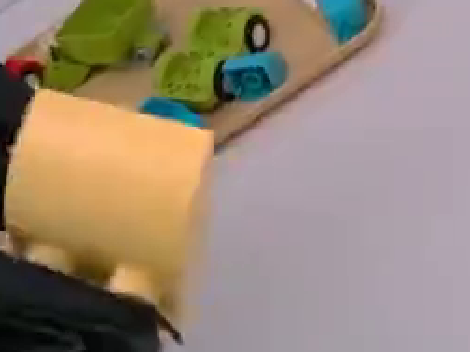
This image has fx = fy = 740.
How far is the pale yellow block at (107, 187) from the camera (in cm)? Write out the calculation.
Actual span: about 2.7 cm
Edge pixels: (86, 267), (129, 110)
Span in the image = sqrt((129 - 86)^2 + (267 - 110)^2) = 163 px
Depth = focal length * actual span / span in the image = 740 * 2.7 / 163 = 12.3 cm
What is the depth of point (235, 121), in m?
0.486
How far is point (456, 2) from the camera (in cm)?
50.5
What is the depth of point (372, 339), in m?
0.348
